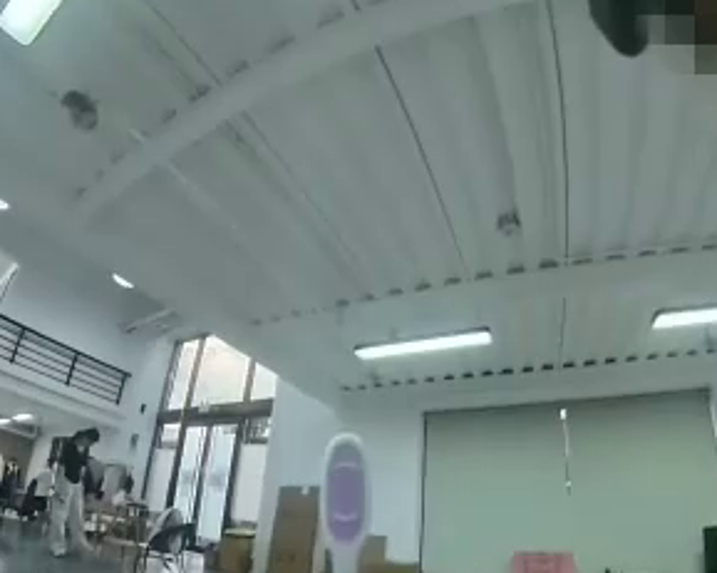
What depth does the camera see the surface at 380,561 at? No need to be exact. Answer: 3.23 meters
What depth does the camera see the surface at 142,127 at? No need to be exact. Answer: 1.87 meters
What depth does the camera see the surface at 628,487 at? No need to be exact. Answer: 3.06 meters
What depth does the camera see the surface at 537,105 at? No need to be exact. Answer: 1.64 meters
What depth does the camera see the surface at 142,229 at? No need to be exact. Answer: 2.49 meters
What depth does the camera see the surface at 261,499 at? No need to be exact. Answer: 4.30 meters
